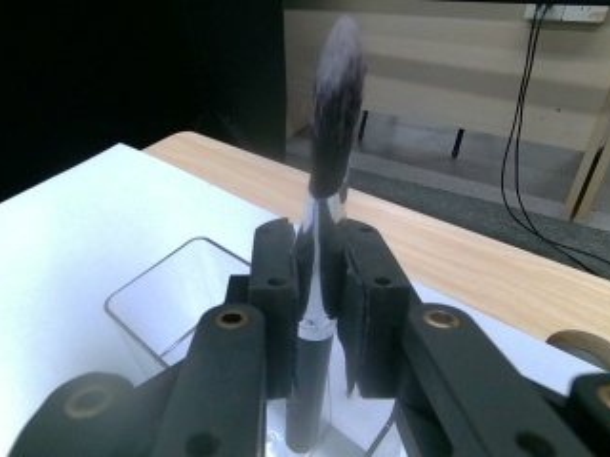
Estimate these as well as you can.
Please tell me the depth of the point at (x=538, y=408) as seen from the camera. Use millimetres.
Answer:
52 millimeters
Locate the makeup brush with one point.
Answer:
(x=330, y=179)
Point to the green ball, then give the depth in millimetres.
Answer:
no green ball in view
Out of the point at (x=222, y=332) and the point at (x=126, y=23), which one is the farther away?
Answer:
the point at (x=126, y=23)
